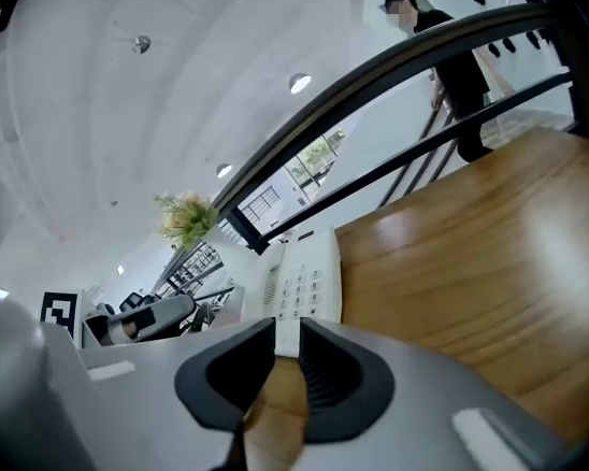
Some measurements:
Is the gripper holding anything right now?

No, the gripper's jaws are open and don't appear to be holding anything.

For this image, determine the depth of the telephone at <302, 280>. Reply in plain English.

Maybe 31.0 centimeters.

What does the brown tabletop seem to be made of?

Polished wood

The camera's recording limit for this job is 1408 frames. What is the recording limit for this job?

1408 frames

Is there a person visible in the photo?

Yes, a person in dark clothes is near the top right.

